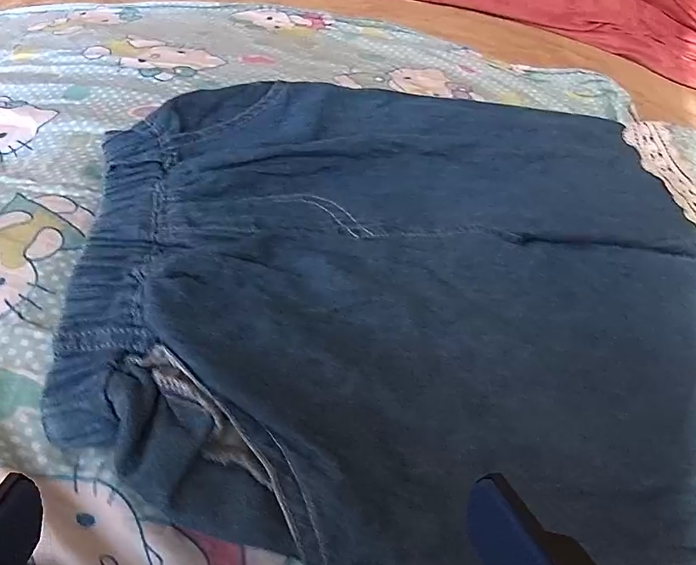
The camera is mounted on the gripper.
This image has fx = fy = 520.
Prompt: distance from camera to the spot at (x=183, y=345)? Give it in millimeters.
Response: 172 mm.

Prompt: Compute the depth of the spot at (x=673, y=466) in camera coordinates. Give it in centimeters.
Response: 19.9 cm.

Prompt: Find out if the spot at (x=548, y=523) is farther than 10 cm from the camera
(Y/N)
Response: Y.

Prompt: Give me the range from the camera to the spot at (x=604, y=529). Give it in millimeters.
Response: 176 mm.

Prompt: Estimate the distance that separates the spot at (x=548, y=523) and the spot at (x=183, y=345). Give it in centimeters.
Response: 15.0 cm.

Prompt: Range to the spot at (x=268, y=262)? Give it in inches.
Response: 9.2 in.

